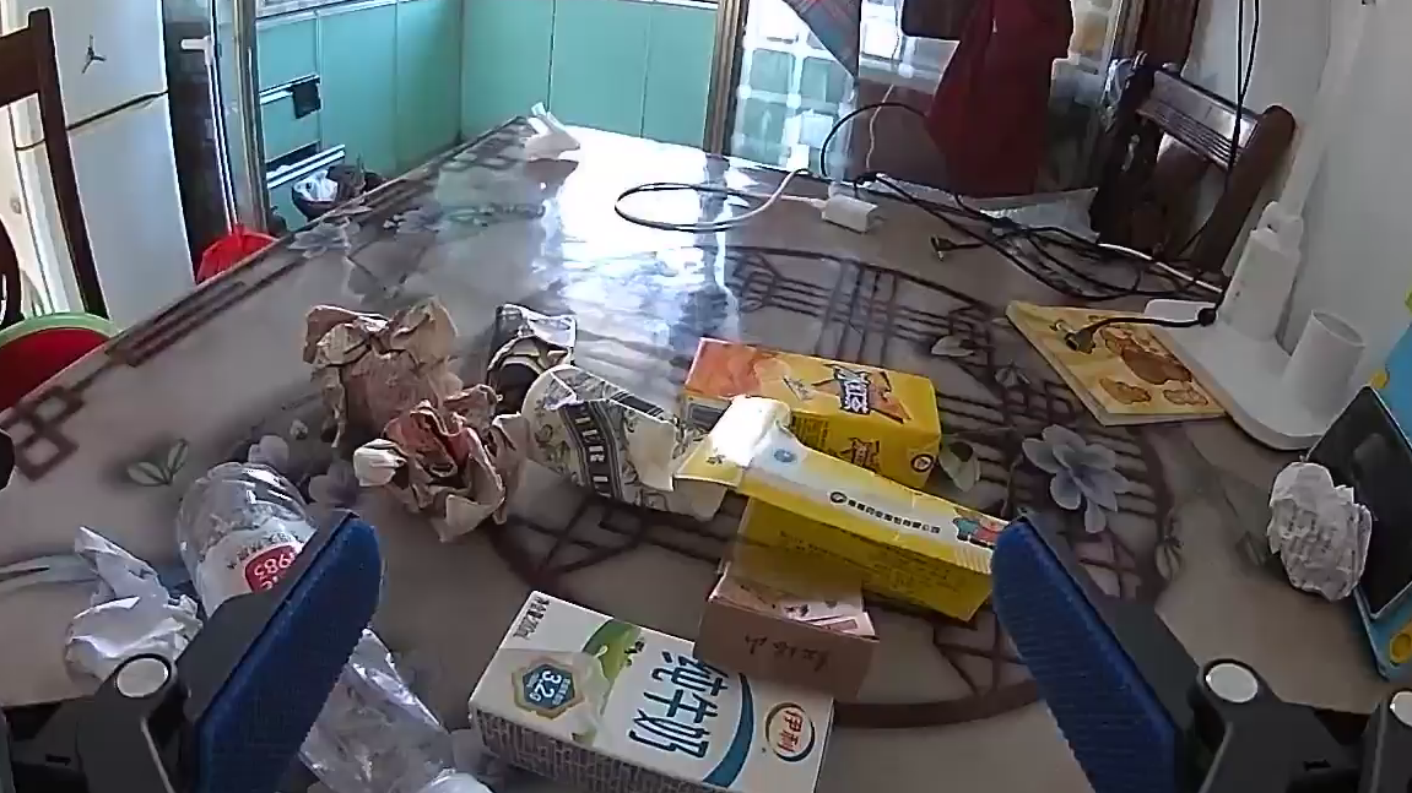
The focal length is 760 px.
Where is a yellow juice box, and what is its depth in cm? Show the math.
Pixel: (870, 418)
Opposite edges: (689, 374), (940, 437)
Size in the image = √((940 - 689)² + (437 - 374)²) = 259 px
Real size ≈ 13.1 cm
Depth = focal length × real size / size in the image = 760 × 13.1 / 259 = 38.4 cm
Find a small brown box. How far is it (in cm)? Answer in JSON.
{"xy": [782, 634], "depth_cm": 21.7}
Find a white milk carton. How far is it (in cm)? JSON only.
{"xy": [591, 700], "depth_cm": 21.3}
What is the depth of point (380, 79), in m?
2.475
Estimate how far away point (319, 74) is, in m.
2.161
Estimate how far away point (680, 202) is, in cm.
70.0
